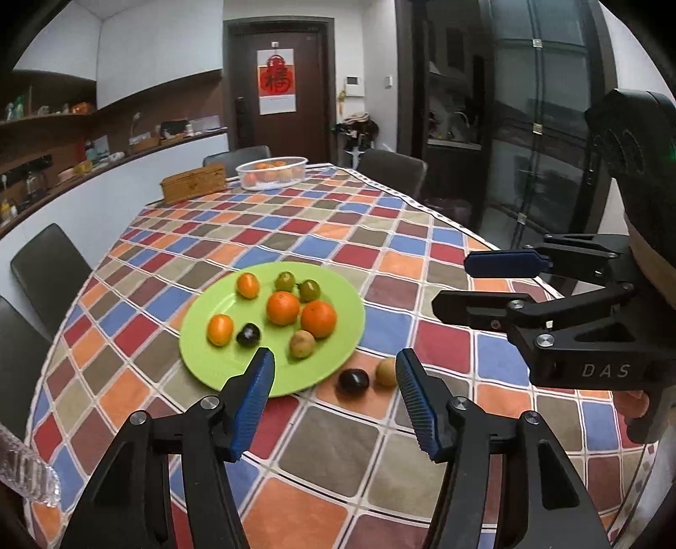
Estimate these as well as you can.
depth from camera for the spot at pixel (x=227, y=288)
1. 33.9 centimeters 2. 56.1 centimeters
1
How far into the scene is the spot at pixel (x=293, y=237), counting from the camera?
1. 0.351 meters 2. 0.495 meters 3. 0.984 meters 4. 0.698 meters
2
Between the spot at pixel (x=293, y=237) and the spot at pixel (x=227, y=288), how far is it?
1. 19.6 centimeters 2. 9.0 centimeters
1
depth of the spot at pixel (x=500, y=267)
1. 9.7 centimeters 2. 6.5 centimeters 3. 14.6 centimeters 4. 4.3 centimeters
3
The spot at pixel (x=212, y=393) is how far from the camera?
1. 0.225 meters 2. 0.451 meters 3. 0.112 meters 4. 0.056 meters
1
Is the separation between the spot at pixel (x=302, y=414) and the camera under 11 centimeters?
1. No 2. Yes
1
